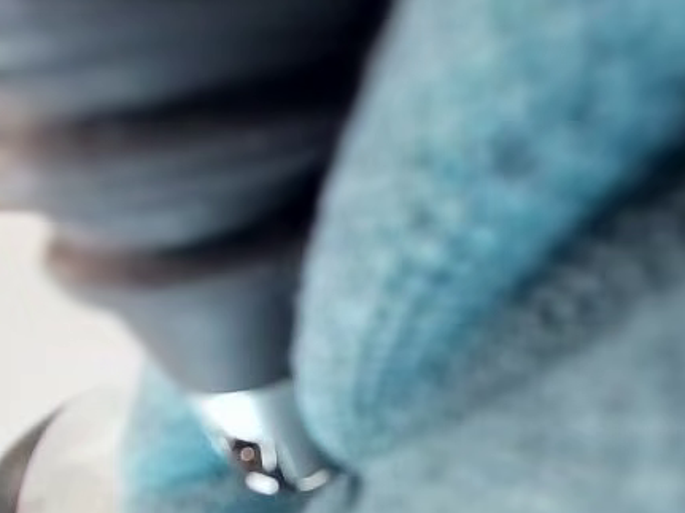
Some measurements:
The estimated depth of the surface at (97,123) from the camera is 6.6 centimetres.
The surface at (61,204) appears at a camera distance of 7.0 centimetres.
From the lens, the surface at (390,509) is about 6.4 centimetres away.
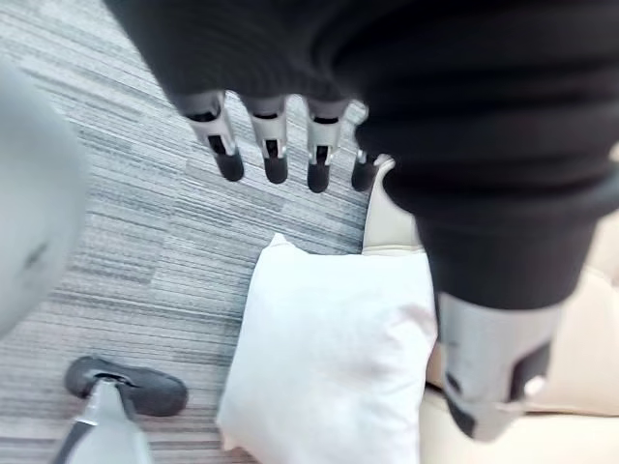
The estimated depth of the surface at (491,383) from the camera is 7.4 centimetres.
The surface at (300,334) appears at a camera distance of 39.6 centimetres.
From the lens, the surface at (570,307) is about 37.3 centimetres away.
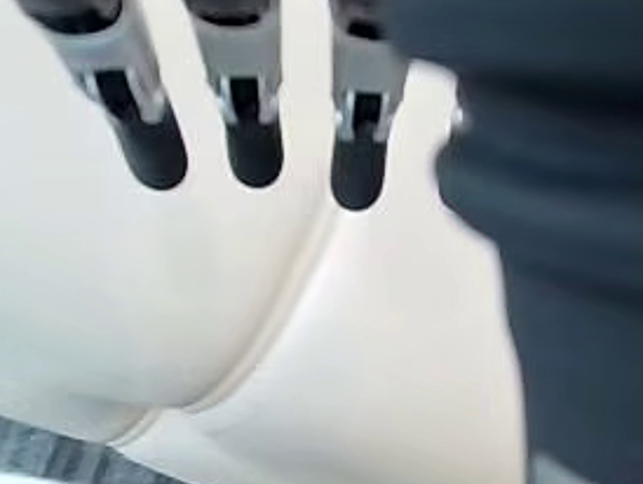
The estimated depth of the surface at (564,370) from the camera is 5.8 centimetres.
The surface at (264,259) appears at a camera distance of 32.4 centimetres.
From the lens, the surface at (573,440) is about 6.1 centimetres away.
